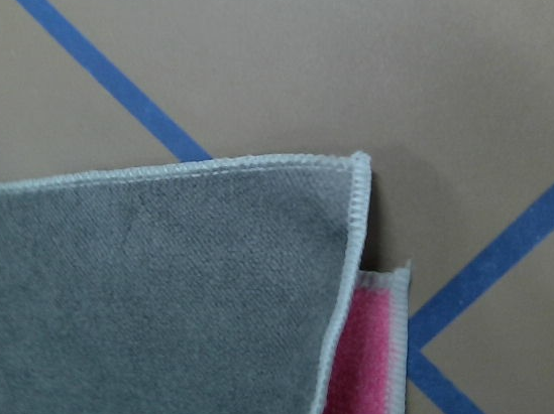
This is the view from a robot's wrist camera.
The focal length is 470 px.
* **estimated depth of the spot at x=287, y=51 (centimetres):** 17.6
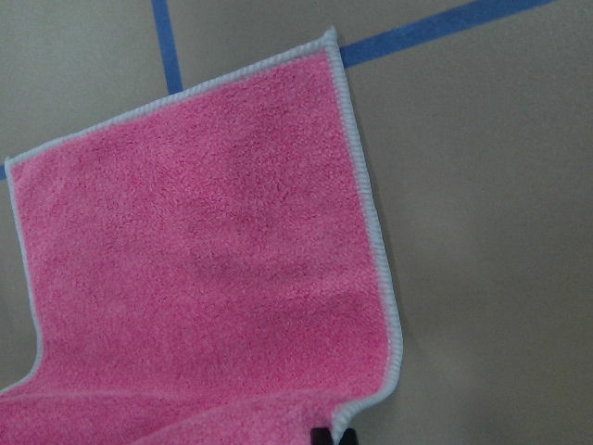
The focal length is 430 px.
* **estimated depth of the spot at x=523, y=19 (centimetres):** 17.3
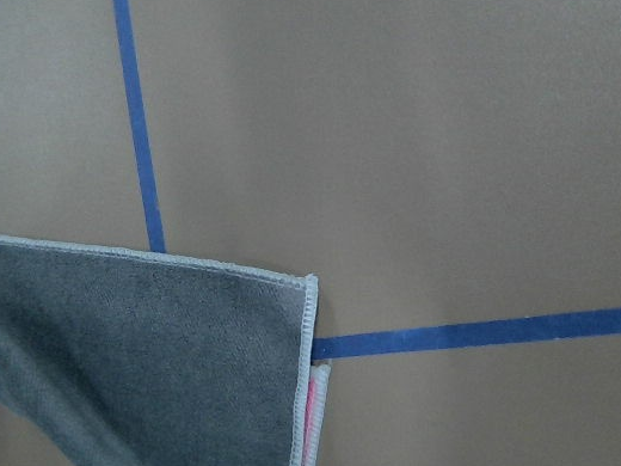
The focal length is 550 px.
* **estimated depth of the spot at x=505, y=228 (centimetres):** 23.0
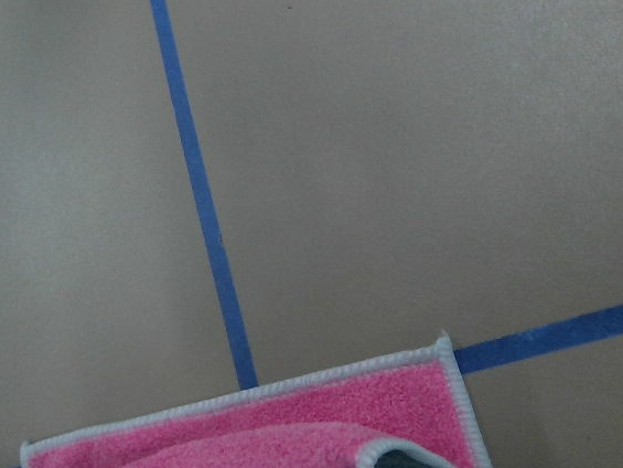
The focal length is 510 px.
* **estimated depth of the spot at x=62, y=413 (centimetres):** 28.3
